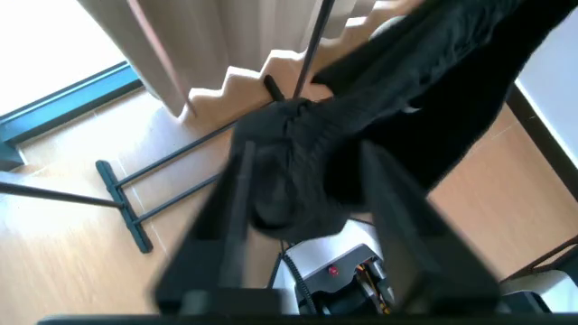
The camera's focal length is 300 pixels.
Taking 200 centimeters as the threshold, is the point at (110, 55) beyond it from the camera?
no
Could you tell me how far apart the point at (262, 41) and the point at (31, 82) really are? I need it in centimeters.
83.7
camera to the point at (31, 82) distance pls
I need it in centimeters.
103.9
Estimate the distance from the camera to the point at (73, 168). I need it in centimeters.
113.3
From the camera, how far is the point at (262, 41)? I need it in centimeters.
102.3
What distance is there between the point at (86, 60) and the point at (97, 268)? I need it in centimeters.
77.3
In this image, is the point at (102, 66) over 90 centimeters away from the camera?
yes
distance from camera to the point at (86, 60)? I need it in centimeters.
109.0
